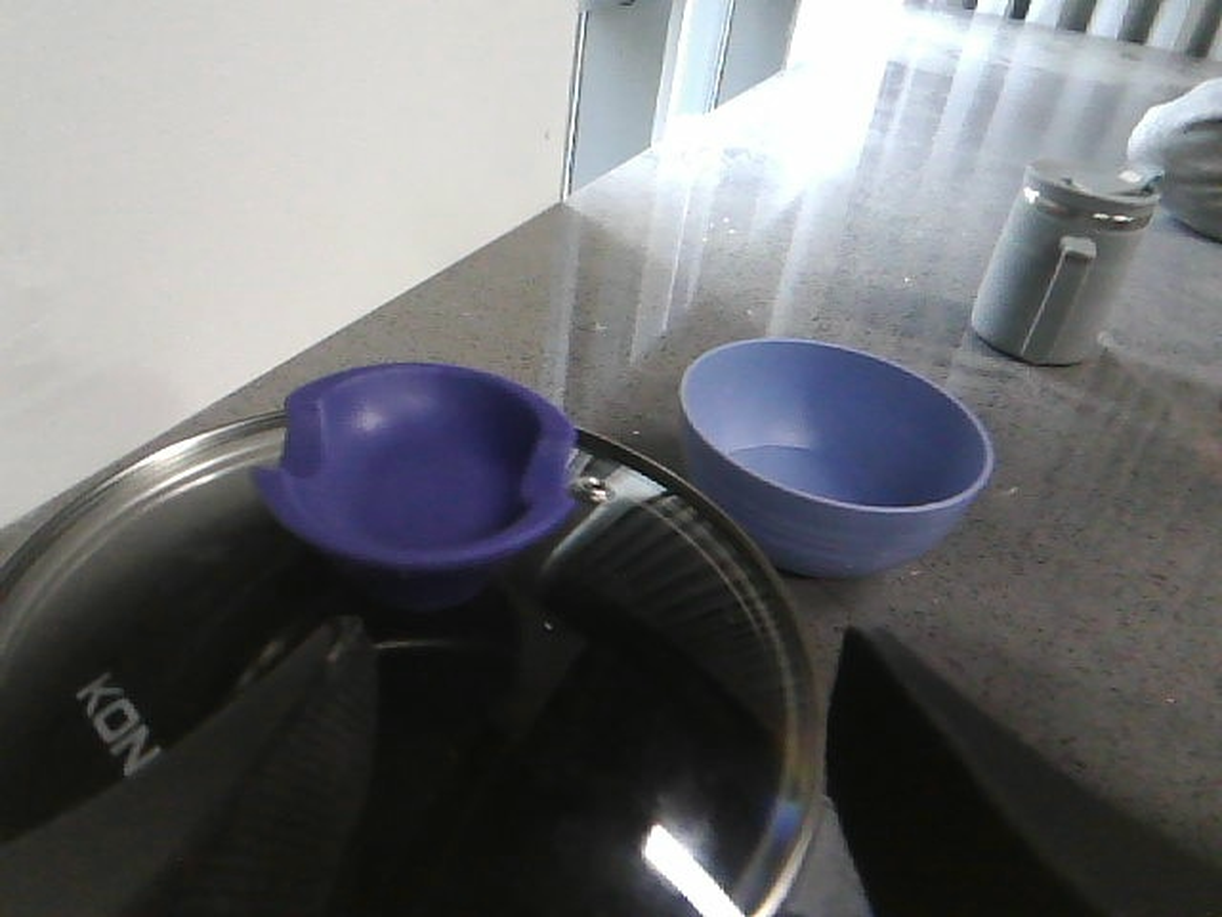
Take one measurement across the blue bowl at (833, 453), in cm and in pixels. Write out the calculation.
Actual span ≈ 14.8 cm
Edge pixels: (729, 345), (932, 547)
Span in the image = √((932 - 729)² + (547 - 345)²) = 286 px
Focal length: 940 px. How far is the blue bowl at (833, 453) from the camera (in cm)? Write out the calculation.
Depth = focal length × actual span / span in the image = 940 × 14.8 / 286 = 48.6 cm
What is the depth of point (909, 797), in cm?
9.2
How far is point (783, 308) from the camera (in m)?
0.707
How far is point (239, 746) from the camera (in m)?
0.080
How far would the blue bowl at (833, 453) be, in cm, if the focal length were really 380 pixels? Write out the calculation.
Depth = focal length × actual span / span in the image = 380 × 14.8 / 286 = 19.7 cm
